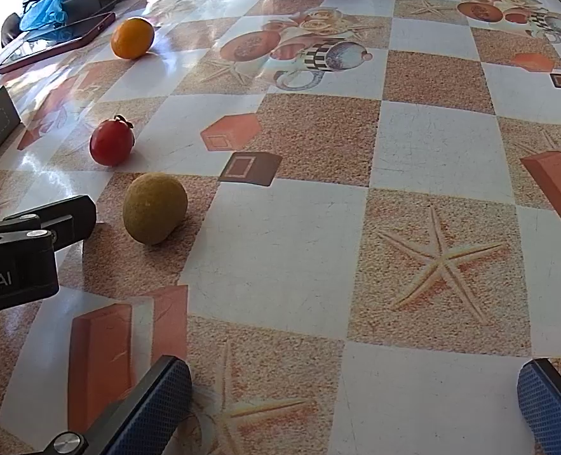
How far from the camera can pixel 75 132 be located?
22.2 cm

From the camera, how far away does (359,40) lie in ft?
0.797

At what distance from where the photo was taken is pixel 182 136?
0.196m

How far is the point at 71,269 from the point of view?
0.152 meters

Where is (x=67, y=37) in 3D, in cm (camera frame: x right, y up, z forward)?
(-26.0, 22.1, 37.5)

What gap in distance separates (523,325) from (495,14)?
0.957ft

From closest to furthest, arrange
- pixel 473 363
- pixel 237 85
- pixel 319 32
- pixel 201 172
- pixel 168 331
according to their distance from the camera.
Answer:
pixel 473 363
pixel 168 331
pixel 201 172
pixel 237 85
pixel 319 32

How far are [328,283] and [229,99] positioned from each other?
5.11 inches

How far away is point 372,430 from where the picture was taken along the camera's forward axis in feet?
0.318

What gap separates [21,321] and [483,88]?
0.856ft

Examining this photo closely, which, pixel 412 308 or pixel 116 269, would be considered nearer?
pixel 412 308

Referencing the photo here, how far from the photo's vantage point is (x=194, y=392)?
11.2 centimetres

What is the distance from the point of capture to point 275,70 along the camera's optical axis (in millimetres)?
225

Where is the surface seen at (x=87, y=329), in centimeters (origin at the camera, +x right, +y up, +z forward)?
(-7.4, -3.6, 13.2)

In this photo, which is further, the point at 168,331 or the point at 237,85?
the point at 237,85

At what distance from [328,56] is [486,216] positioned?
150 mm

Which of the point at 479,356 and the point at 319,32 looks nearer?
the point at 479,356

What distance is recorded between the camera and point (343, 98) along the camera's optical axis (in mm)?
196

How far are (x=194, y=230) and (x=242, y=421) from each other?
3.04 inches

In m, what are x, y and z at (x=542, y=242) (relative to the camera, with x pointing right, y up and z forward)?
(0.098, -0.005, 0.124)

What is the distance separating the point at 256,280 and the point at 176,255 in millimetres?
35

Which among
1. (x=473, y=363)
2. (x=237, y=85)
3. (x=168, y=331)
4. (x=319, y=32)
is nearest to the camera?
(x=473, y=363)

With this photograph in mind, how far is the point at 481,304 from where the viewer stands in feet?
0.375
